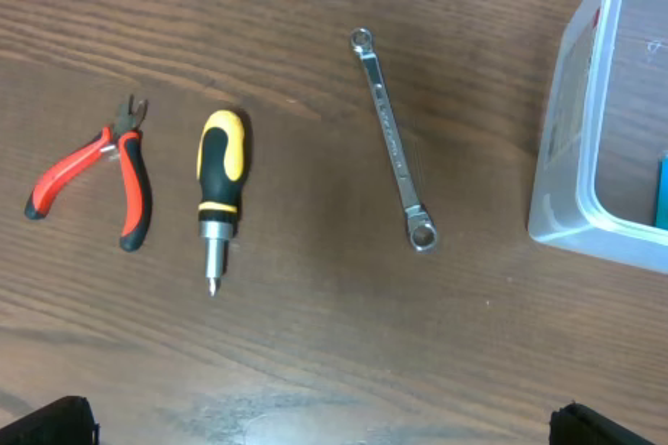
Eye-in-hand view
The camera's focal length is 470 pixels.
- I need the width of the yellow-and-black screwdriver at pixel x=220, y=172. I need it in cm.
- Around 2.4 cm across.
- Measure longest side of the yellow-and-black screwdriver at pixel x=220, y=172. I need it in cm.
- I'd guess 11.0 cm.
